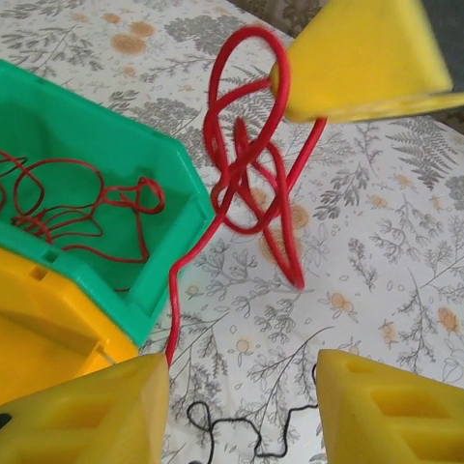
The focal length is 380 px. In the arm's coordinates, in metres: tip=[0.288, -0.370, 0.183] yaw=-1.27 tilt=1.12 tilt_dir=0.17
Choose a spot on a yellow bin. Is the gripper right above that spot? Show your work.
Yellow bin: pixel (11, 331)
Where the gripper would land: (171, 455)
Gap right in the image ≈ -0.107 m
Gap up in the image ≈ 0.064 m
Image right, in the arm's axes = (cos(yaw), sin(yaw)) = (cos(-1.27), sin(-1.27)) = (0.296, -0.955)
Image up, in the arm's axes = (-sin(yaw), cos(yaw)) = (0.955, 0.296)
Move = gap right × image right + gap up × image up = -0.107 × (0.296, -0.955) + 0.064 × (0.955, 0.296) = (0.029, 0.121) m
Target = tip + move = (0.288, -0.370) + (0.029, 0.121) = (0.317, -0.249) m
Distance to move = √(0.029² + 0.121²) = 0.124 m
Lined up (within 0.02 m)? 0.124 ≥ 0.02, so no
